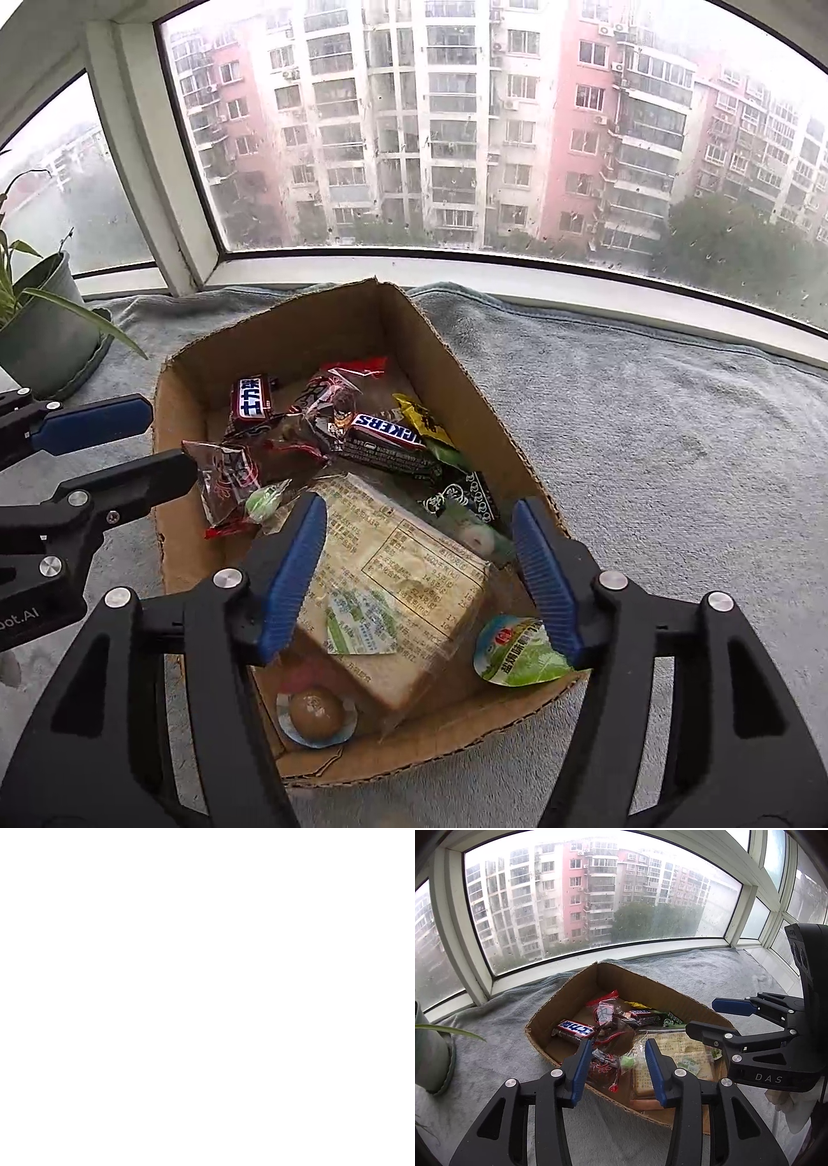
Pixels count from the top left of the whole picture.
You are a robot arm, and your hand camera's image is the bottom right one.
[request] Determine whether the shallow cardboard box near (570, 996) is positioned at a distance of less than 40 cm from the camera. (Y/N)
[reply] Y
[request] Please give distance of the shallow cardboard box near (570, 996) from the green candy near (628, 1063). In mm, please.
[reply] ~126 mm
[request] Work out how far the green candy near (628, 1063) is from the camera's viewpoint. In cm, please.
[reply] ~17.4 cm
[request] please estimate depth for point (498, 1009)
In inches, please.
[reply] ~9.6 in
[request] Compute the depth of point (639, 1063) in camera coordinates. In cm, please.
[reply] ~17.5 cm
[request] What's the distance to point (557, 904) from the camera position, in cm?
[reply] ~23.9 cm
